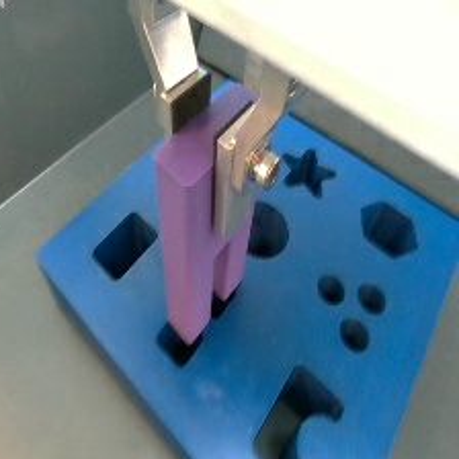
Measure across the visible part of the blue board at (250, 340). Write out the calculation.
Real size: about 23.9 cm
Edge pixels: (154, 419), (423, 200)
Size in pixels = sqrt((423 - 154)^2 + (419 - 200)^2) = 347 px
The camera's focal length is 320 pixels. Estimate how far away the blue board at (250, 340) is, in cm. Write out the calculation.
Distance = focal length * real size / size in pixels = 320 * 23.9 / 347 = 22.0 cm
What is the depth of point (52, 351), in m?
0.247
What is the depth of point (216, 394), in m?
0.182
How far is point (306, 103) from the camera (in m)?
0.367
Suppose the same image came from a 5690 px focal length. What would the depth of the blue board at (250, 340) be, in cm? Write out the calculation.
Distance = focal length * real size / size in pixels = 5690 * 23.9 / 347 = 391.9 cm
